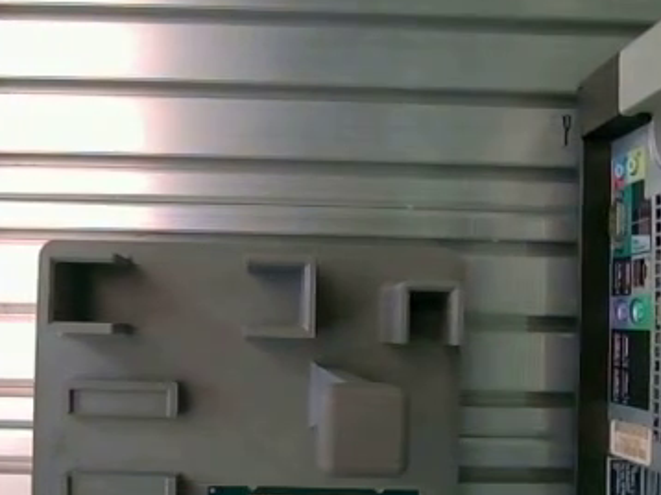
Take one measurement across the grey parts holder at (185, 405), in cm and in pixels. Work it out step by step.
Physical span ≈ 21.7 cm
Edge pixels: (36, 441), (457, 448)
Span in the image = √((457 - 36)² + (448 - 441)²) = 421 px
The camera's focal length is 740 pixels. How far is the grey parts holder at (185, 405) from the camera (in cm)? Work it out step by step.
Distance = focal length × physical span / span in the image = 740 × 21.7 / 421 = 38.1 cm
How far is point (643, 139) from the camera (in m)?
0.340
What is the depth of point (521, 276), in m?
0.387
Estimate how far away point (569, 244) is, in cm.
38.8
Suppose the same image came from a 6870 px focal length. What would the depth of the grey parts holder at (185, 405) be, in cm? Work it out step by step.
Distance = focal length × physical span / span in the image = 6870 × 21.7 / 421 = 354.1 cm
